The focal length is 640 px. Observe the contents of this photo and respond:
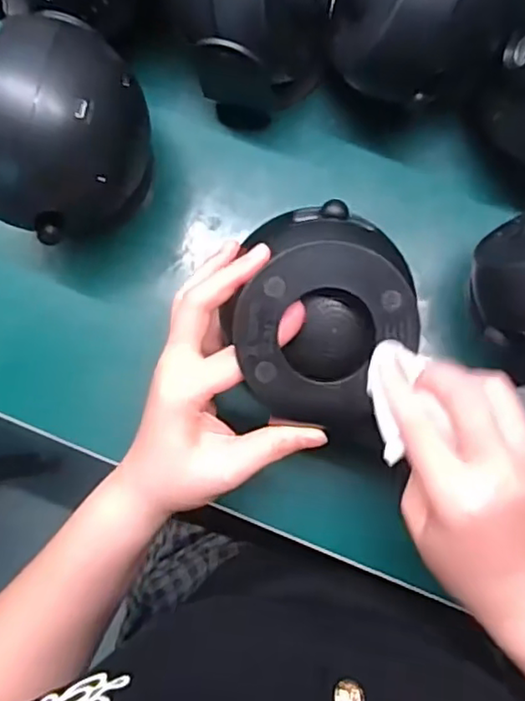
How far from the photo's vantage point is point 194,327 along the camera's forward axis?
33.7 centimetres

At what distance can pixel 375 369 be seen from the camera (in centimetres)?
31.3

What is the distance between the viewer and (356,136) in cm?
43.9

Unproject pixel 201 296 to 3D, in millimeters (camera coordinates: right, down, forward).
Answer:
(-31, -29, 336)

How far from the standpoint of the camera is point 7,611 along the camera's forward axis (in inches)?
15.05

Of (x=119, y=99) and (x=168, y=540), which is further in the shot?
(x=168, y=540)

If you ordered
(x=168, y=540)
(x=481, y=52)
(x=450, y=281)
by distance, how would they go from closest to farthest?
(x=481, y=52), (x=450, y=281), (x=168, y=540)

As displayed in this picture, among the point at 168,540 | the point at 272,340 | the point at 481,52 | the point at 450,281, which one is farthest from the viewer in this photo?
the point at 168,540

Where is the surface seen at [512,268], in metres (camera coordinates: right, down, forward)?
(0.133, -0.043, 0.330)

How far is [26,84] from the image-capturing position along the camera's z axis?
0.315m

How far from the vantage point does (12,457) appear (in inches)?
37.27

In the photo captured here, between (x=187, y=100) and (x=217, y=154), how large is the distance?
0.147 ft

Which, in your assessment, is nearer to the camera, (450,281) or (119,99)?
(119,99)

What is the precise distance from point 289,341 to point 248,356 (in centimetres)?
2.4

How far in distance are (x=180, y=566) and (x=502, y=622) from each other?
1.009 feet

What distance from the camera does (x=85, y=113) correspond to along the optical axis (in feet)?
1.075

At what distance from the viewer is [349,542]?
0.427m

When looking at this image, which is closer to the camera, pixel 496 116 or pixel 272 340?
pixel 272 340

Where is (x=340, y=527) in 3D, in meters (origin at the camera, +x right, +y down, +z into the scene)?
(0.054, 0.118, 0.428)

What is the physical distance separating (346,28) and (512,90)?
0.341 ft

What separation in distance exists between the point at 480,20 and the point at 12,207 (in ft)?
0.883

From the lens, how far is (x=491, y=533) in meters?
0.275

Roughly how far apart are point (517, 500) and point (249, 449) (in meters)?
0.134
